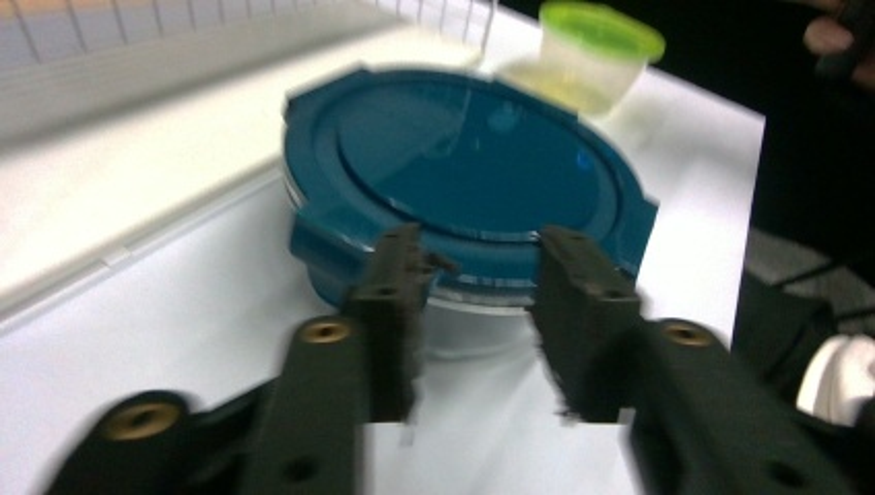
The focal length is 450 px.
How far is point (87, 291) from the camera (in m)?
0.18
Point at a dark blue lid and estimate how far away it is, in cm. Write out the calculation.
Position in the image: (465, 155)
Endpoints: (289, 185), (640, 189)
Size in the image = √((640 - 289)² + (189 - 185)²) = 351 px
Actual size ≈ 14.0 cm
Depth = focal length · actual size / size in the image = 450 · 14.0 / 351 = 17.9 cm
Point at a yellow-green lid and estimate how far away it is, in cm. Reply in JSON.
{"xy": [605, 29], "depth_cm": 39.0}
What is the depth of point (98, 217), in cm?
19.1
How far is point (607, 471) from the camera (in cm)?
16.9
